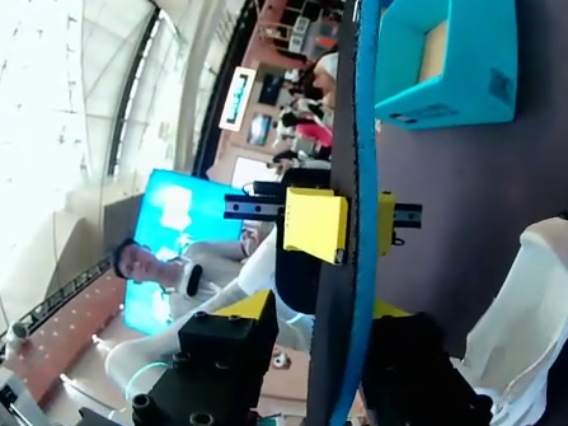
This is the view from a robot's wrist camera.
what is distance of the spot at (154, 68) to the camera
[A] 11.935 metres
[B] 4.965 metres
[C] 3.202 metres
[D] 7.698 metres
B
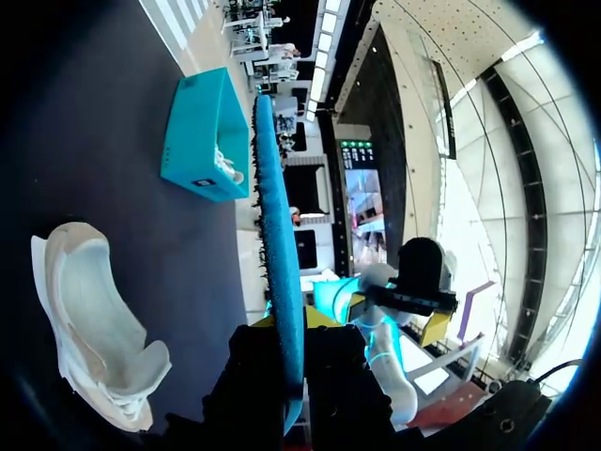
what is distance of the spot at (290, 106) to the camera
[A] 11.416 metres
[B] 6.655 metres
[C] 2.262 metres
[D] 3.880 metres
B
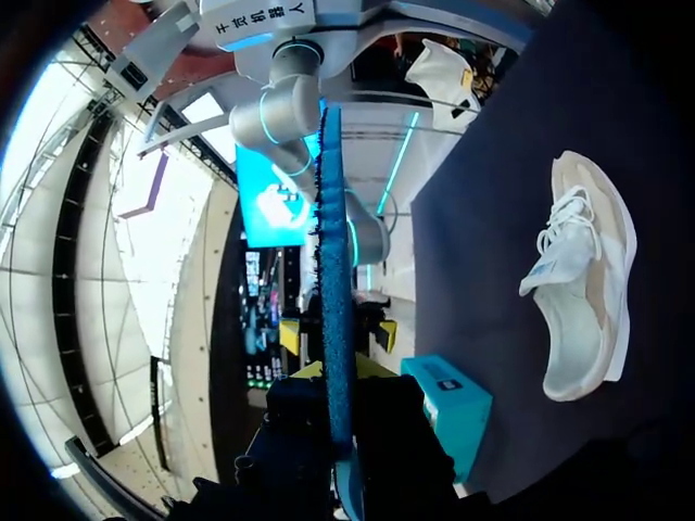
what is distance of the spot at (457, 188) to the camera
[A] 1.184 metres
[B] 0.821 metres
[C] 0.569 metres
C
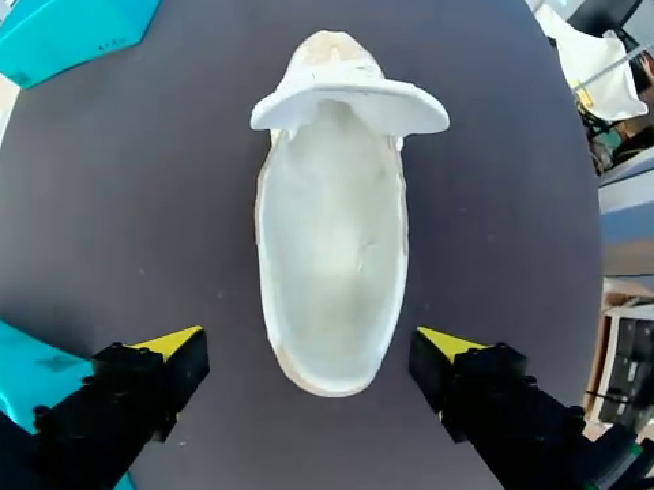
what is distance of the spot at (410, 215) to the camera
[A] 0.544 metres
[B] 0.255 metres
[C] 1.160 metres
B
